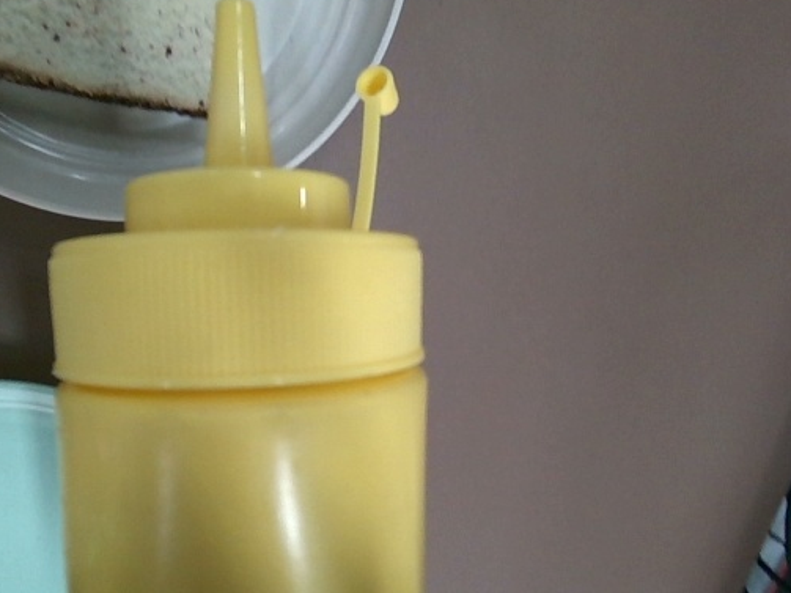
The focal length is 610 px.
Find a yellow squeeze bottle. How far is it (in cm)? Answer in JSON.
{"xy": [239, 334], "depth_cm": 7.5}
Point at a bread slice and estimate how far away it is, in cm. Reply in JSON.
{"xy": [126, 40], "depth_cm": 20.4}
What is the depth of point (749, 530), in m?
0.44
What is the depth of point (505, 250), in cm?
29.5
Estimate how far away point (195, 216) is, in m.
0.09
